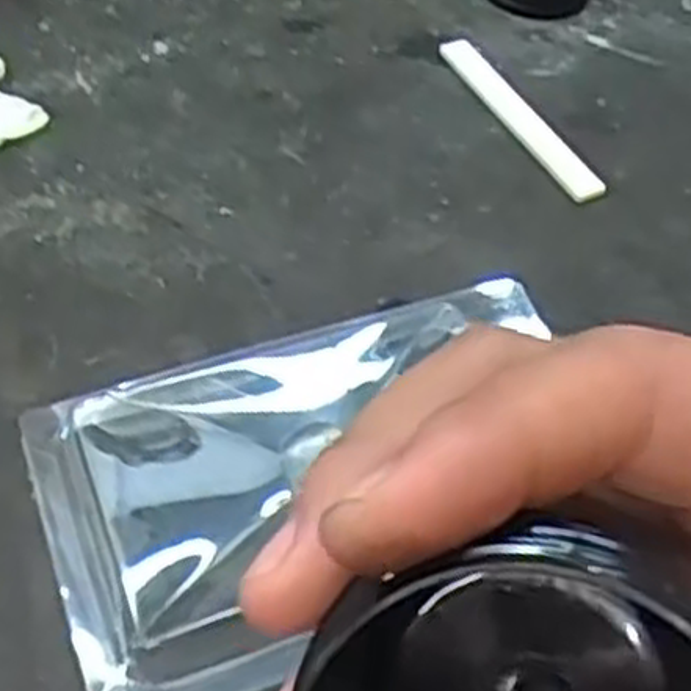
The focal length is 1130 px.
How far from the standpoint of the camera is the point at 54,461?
0.266 metres

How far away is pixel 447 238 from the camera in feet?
1.079

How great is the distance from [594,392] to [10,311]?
18.9 centimetres

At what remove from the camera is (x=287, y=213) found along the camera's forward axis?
0.332 meters

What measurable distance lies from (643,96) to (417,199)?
96mm

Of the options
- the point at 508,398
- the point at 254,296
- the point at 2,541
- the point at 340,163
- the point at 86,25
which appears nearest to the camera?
the point at 508,398

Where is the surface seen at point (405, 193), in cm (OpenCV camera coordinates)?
(1.8, -4.5, 33.6)

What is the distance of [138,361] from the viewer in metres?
0.292

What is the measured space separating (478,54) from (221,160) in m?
0.098

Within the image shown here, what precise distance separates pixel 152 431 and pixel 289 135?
12.9 cm

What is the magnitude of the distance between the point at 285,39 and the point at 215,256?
0.105 metres

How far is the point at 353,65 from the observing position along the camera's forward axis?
0.380 meters

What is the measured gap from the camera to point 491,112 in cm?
36.5

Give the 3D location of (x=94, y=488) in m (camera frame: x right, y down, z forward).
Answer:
(-0.057, 0.033, 0.260)

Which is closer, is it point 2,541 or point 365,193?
point 2,541

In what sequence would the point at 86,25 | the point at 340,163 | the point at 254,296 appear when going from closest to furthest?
the point at 254,296 → the point at 340,163 → the point at 86,25

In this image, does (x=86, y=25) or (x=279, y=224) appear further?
(x=86, y=25)

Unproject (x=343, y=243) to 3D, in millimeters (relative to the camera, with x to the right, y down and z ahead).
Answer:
(0, -29, 324)

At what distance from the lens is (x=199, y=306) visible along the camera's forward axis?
30.7 cm

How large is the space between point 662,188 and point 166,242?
152mm

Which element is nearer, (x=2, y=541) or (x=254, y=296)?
(x=2, y=541)

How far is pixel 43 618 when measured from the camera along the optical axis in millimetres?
247

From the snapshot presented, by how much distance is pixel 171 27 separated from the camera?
1.265 feet
